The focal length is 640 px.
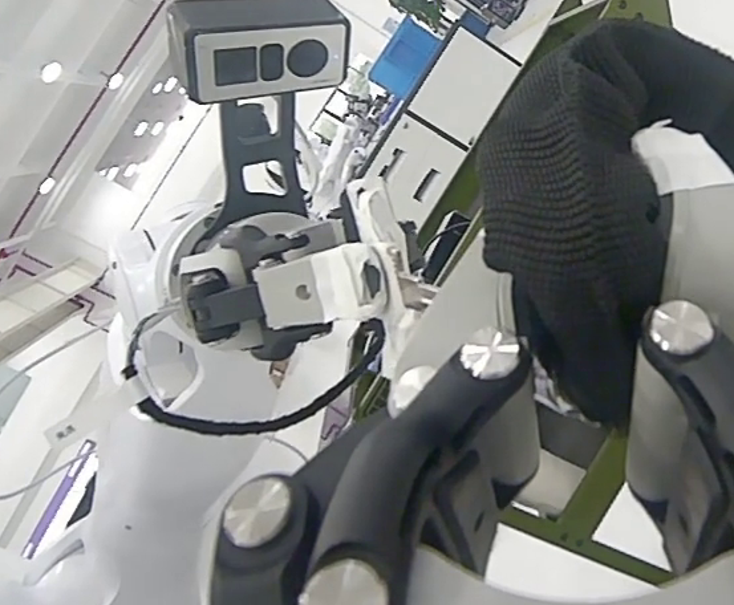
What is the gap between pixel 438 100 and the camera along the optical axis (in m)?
2.235

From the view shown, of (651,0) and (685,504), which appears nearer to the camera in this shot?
(685,504)

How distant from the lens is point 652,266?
3.83 inches

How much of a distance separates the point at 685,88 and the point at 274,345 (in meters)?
0.179

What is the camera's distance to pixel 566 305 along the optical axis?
0.101m

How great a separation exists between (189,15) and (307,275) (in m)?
0.123

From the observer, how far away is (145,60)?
667.8cm

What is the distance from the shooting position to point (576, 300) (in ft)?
0.328

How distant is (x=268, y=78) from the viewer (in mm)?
275

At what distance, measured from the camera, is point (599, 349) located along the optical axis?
10.2 cm

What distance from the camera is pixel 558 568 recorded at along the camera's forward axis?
1.711 metres

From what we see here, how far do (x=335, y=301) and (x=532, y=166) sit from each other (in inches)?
4.34

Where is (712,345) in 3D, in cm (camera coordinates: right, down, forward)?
(4.7, 0.7, 8.1)

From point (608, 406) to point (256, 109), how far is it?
242mm

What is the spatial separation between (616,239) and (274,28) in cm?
20.8

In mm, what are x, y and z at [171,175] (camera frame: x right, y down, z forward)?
(-1920, -1270, 6962)

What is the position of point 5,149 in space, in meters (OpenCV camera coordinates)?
(-3.115, -1.345, 6.262)

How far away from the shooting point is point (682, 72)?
0.106 meters

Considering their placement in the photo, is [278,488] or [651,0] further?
[651,0]
